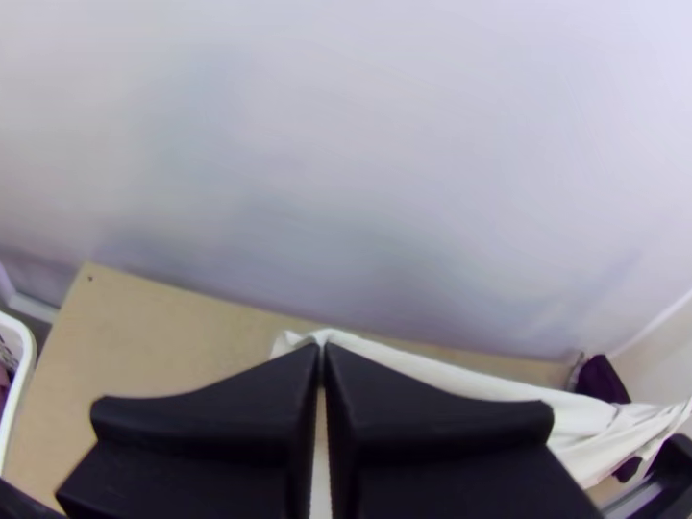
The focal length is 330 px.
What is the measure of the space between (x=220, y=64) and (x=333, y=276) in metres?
0.36

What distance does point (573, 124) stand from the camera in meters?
0.32

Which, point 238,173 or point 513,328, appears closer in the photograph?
point 238,173

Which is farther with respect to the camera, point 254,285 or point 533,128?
point 254,285

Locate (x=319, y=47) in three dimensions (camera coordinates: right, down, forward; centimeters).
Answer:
(-2.2, -20.6, 27.4)

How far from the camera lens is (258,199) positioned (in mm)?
416

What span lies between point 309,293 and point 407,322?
208 millimetres

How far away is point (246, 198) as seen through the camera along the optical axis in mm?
414

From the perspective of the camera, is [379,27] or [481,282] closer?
[379,27]

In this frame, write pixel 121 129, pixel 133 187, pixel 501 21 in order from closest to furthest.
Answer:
1. pixel 501 21
2. pixel 121 129
3. pixel 133 187

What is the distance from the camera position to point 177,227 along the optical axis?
1.451 ft

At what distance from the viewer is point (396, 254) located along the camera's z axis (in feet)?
1.64

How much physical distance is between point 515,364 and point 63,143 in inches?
33.48

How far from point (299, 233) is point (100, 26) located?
379mm

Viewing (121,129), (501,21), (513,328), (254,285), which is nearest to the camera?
(501,21)

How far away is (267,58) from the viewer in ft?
0.91

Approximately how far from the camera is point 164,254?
1.584 feet

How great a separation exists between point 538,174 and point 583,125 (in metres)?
0.10

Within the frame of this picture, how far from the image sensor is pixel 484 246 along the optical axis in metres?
0.49

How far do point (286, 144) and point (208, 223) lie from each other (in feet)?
0.57

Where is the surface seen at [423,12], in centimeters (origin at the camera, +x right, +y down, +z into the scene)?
(7.9, -23.4, 24.4)

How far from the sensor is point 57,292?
1.837 ft

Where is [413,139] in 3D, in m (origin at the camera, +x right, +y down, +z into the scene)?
(0.079, -0.137, 0.359)
